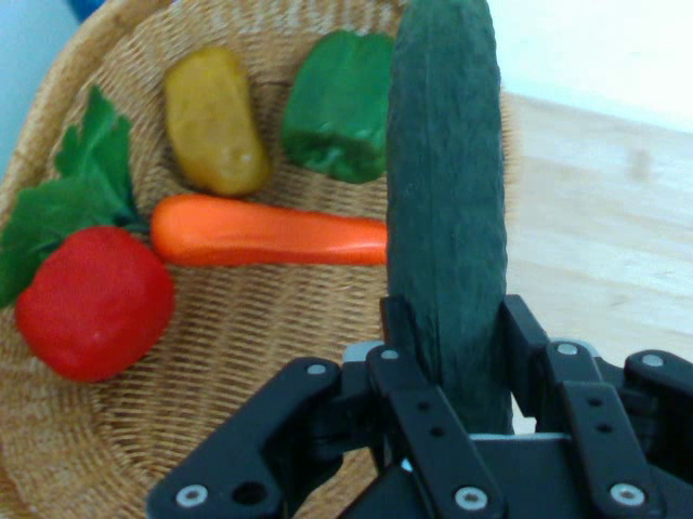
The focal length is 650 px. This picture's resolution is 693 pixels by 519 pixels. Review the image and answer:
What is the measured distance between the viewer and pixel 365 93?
0.365m

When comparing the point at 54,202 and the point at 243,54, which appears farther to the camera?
the point at 243,54

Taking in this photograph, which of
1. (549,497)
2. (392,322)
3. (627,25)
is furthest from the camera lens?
(627,25)

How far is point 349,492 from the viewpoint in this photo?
1.220 feet

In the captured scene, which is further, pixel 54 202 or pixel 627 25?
pixel 627 25

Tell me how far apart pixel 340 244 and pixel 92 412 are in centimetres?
17.2

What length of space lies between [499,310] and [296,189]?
0.888ft

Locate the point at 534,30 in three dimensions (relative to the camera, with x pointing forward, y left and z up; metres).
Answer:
(0.477, -0.135, 0.165)

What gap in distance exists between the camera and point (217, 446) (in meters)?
0.106

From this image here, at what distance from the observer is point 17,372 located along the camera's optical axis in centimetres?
36.1

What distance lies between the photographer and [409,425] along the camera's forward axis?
0.104m

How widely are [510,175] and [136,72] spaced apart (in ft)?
0.762

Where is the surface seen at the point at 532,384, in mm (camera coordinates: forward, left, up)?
(143, -40, -27)

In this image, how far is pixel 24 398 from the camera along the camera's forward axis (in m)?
0.361

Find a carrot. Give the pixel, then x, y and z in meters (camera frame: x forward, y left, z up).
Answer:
[259, 233], at (0.379, 0.051, 0.015)

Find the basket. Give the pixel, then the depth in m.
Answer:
[248, 346], 0.394 m

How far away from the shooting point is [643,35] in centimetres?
48.0

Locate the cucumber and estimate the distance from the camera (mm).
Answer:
(446, 204), 166 mm

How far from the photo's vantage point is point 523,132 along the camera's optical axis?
44.8 centimetres

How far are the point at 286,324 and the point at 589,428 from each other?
0.307 m
